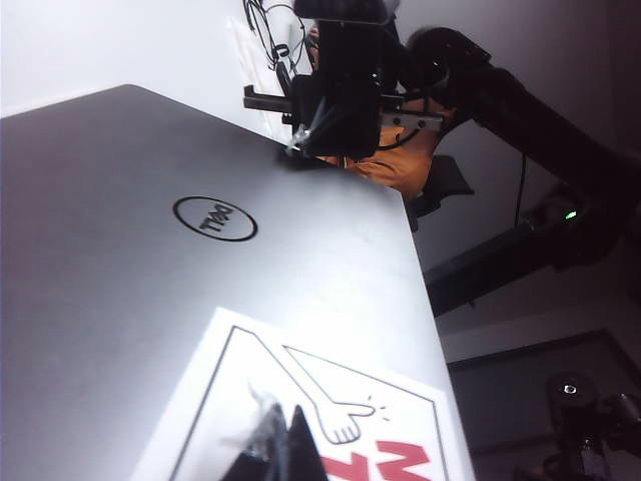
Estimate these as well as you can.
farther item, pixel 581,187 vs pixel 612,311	pixel 612,311
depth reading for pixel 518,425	2.46 metres
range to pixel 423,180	1.21 metres
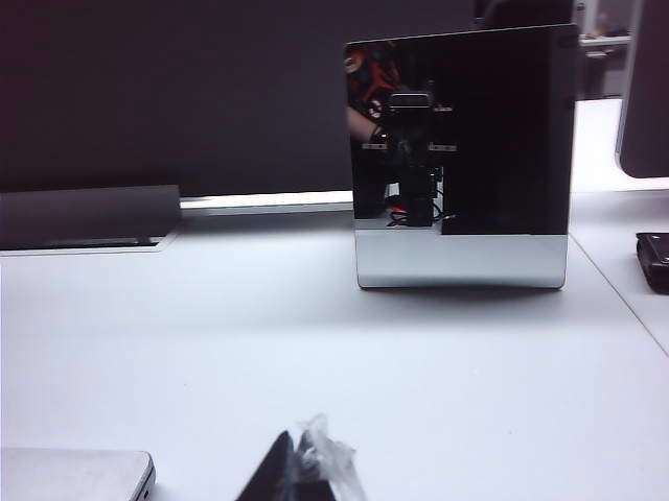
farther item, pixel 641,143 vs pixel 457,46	pixel 641,143
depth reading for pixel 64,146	0.72 metres
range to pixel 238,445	0.31 metres
